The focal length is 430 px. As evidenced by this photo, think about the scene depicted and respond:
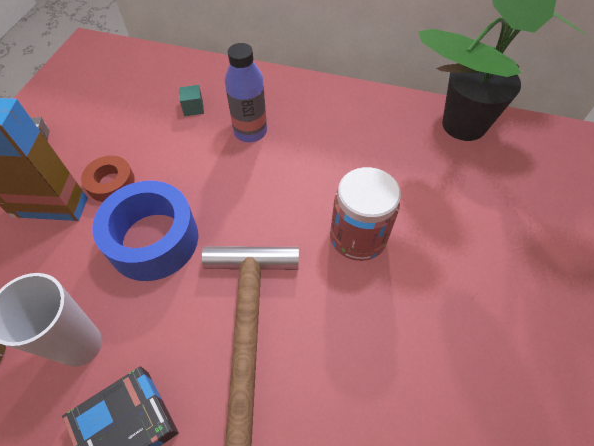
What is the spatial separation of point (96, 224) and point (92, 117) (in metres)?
0.242

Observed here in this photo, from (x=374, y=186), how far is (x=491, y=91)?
0.229m

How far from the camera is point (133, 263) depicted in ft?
1.486

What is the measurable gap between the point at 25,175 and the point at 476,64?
18.28 inches

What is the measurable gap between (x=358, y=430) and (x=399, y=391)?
0.057m

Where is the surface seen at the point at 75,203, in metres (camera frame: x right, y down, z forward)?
(-0.280, -0.024, 0.526)

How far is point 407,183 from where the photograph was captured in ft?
1.866

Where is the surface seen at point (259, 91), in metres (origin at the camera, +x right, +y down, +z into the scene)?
(-0.048, -0.167, 0.546)

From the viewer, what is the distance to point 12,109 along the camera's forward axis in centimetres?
40.9

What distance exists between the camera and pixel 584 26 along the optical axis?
657 millimetres

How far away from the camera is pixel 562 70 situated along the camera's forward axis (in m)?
0.720

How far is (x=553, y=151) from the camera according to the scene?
59.8 centimetres

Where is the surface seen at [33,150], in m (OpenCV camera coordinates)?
(-0.280, -0.077, 0.442)

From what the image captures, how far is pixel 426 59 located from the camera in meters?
0.771

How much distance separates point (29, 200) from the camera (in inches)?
19.77

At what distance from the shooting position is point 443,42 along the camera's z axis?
14.71 inches
